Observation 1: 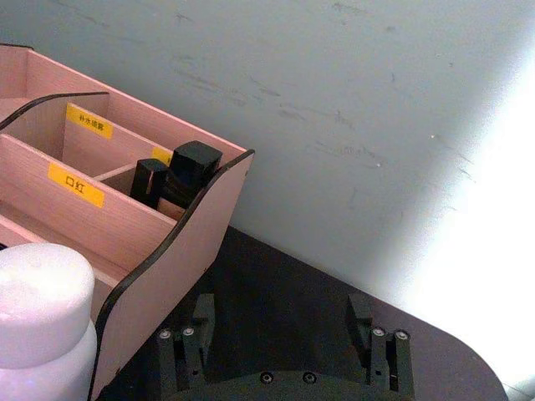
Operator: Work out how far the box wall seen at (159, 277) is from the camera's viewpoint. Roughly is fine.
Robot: 220 millimetres
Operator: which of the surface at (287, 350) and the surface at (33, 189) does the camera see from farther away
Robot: the surface at (287, 350)
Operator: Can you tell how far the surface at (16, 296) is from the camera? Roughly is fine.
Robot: 99 millimetres
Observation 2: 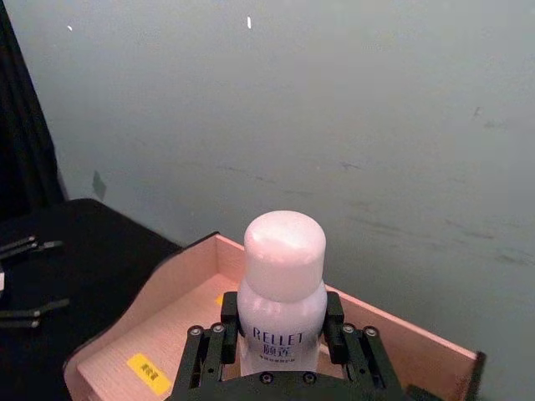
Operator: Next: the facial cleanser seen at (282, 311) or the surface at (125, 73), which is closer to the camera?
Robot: the facial cleanser seen at (282, 311)
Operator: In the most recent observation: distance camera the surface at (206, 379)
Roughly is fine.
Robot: 111 millimetres
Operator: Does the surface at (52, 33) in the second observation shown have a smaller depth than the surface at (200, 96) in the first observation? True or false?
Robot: false
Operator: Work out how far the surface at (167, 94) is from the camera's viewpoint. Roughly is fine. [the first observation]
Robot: 423 millimetres
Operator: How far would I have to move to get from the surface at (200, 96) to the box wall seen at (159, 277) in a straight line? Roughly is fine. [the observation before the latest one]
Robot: 264 millimetres
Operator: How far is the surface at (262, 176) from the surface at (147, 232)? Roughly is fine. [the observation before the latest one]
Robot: 215 millimetres
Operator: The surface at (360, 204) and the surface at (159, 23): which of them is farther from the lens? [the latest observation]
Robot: the surface at (159, 23)
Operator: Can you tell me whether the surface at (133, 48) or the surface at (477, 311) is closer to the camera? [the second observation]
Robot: the surface at (477, 311)
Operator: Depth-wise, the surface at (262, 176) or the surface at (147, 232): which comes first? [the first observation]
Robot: the surface at (147, 232)
